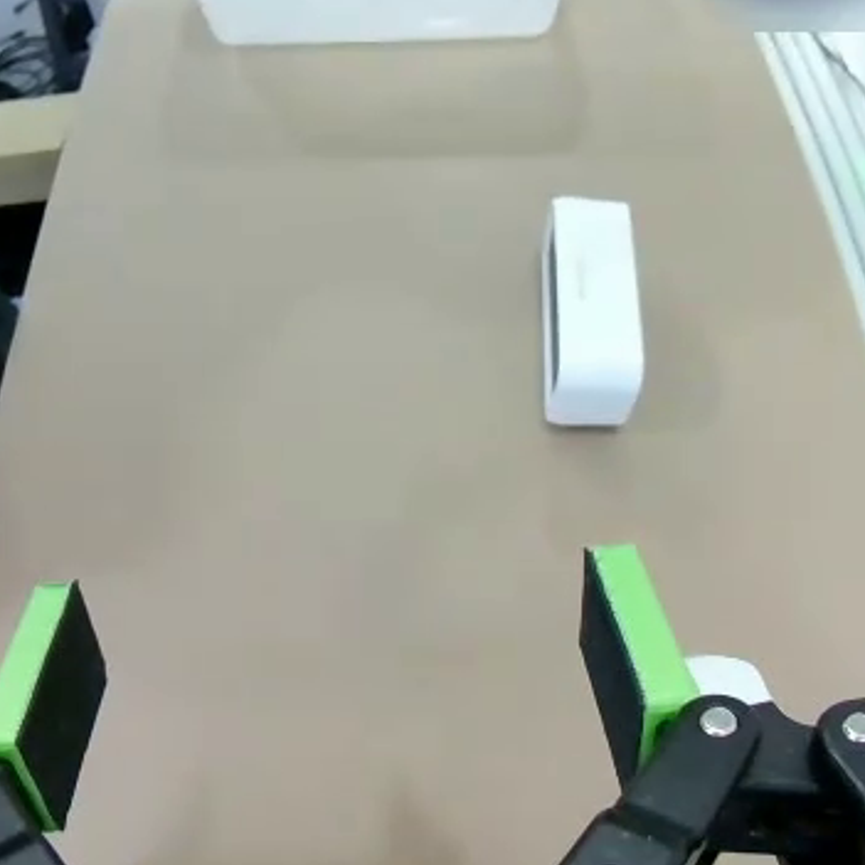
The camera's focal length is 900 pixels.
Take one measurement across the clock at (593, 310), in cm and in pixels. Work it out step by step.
Physical size ≈ 14.0 cm
Edges: (593, 200), (593, 427)
Apparent size = 427 − 200 = 227 px
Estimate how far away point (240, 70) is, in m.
0.73
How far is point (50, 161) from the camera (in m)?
1.65
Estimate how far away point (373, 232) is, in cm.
62.8
